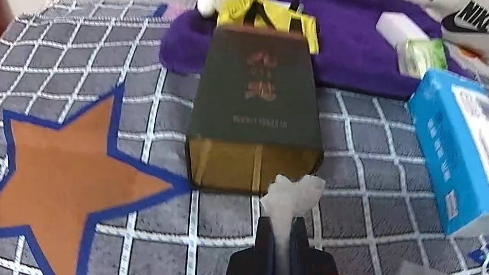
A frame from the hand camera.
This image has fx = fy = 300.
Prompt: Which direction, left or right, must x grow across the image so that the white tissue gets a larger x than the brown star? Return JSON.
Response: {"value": "right"}

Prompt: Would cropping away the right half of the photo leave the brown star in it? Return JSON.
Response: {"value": "yes"}

